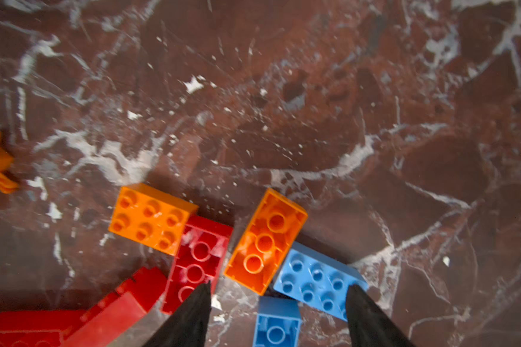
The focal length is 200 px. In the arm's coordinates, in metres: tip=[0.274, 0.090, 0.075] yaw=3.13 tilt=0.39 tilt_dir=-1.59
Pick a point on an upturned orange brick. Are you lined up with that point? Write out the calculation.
Upturned orange brick: at (264, 243)
Going straight down, the gripper lands at: (272, 249)
Offset right in the image ≈ -0.005 m
Offset up in the image ≈ 0.004 m
Image right, in the arm's axes = (cos(yaw), sin(yaw)) = (cos(3.13), sin(3.13)) = (-1.000, 0.012)
Image up, in the arm's axes = (-sin(yaw), cos(yaw)) = (-0.012, -1.000)
Move = offset right × image right + offset up × image up = -0.005 × (-1.000, 0.012) + 0.004 × (-0.012, -1.000) = (0.005, -0.004) m
Goal = tip + move = (0.274, 0.090) + (0.005, -0.004) = (0.279, 0.086) m
Distance to move = √(0.005² + (-0.004)²) = 0.006 m
Lined up (within 0.02 m)? 0.006 < 0.02, so yes
